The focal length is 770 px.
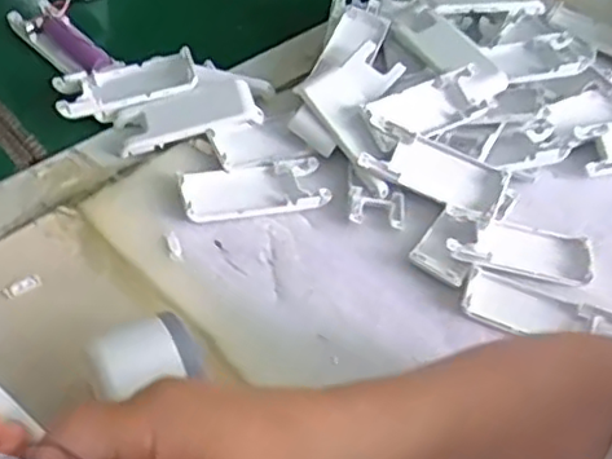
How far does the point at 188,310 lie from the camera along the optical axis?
0.481 metres

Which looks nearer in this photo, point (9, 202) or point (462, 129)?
point (9, 202)

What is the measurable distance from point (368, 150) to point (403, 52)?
0.126m

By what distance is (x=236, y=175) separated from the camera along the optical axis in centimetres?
54.8

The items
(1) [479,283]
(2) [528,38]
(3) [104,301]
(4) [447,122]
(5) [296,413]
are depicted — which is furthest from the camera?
(2) [528,38]

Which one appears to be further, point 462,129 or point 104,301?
point 462,129

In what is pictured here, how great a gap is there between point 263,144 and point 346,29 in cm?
14.0

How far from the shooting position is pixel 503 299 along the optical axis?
1.740 ft

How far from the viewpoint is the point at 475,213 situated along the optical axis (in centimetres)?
55.4

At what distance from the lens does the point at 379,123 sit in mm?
553

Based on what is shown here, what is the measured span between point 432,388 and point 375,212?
0.801 feet

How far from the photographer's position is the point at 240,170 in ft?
1.805

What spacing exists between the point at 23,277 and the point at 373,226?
24.2 centimetres

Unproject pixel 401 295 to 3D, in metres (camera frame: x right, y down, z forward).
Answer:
(0.062, 0.044, 0.521)

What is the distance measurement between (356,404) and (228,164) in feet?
0.928

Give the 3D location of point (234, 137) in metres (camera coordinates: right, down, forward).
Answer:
(-0.052, -0.066, 0.557)

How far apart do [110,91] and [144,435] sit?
0.360 meters

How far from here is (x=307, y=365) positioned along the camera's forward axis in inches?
18.80

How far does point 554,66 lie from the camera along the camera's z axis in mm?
641

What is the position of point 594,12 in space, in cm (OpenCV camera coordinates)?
(26.1, -19.8, 75.2)

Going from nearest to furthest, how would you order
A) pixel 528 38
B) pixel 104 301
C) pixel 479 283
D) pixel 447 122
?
1. pixel 104 301
2. pixel 479 283
3. pixel 447 122
4. pixel 528 38

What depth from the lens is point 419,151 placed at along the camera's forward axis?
55.9 centimetres

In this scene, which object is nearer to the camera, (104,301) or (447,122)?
(104,301)
